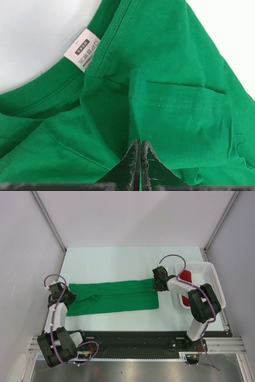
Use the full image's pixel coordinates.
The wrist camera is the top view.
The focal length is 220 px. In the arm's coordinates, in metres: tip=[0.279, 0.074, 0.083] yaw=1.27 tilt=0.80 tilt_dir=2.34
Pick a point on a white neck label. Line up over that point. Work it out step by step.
White neck label: pixel (83, 50)
Spot straight below the gripper: (113, 128)
Gap right in the image ≈ -0.021 m
Gap up in the image ≈ 0.068 m
Image right, in the arm's axes = (cos(yaw), sin(yaw)) = (cos(1.27), sin(1.27)) = (0.296, 0.955)
Image up, in the arm's axes = (-sin(yaw), cos(yaw)) = (-0.955, 0.296)
Move = gap right × image right + gap up × image up = -0.021 × (0.296, 0.955) + 0.068 × (-0.955, 0.296) = (-0.071, 0.000) m
Target = tip + move = (0.279, 0.074) + (-0.071, 0.000) = (0.208, 0.074) m
Length of the move = √((-0.071)² + 0.000²) = 0.071 m
Lined up before moving (within 0.02 m)? 0.071 ≥ 0.02, so no
